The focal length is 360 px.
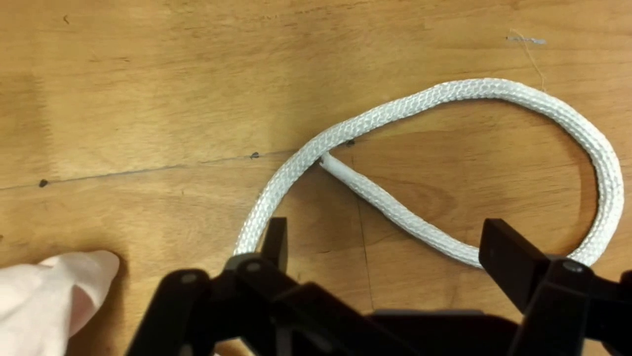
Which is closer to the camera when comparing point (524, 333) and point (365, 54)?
point (524, 333)

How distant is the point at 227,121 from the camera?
254 millimetres

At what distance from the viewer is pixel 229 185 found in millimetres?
254

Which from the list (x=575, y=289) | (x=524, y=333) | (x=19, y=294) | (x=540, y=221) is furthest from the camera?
(x=540, y=221)

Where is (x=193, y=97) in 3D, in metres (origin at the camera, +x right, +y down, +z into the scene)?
(-0.086, -0.057, 0.252)

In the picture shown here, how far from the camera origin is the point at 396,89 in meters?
0.261

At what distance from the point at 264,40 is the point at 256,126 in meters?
0.061

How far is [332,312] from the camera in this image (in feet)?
0.285

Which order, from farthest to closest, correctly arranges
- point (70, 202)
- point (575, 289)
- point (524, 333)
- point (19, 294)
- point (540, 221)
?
point (540, 221) → point (70, 202) → point (19, 294) → point (575, 289) → point (524, 333)

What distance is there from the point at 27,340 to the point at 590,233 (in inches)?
14.55

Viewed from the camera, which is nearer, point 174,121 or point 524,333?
point 524,333

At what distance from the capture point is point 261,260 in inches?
4.63

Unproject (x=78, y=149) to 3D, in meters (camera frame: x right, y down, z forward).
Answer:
(-0.164, -0.021, 0.248)

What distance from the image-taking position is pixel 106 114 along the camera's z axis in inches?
9.78

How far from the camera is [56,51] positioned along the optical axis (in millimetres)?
246

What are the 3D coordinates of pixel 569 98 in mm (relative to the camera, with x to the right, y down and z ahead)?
(188, -61, 271)

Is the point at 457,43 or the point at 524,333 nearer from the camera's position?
the point at 524,333

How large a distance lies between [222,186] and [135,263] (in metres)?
0.080

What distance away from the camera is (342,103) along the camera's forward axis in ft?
0.848

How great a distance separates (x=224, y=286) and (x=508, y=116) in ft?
0.797

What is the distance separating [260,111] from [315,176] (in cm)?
6.0

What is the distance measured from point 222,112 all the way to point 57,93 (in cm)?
11.1

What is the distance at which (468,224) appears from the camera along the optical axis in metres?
0.267
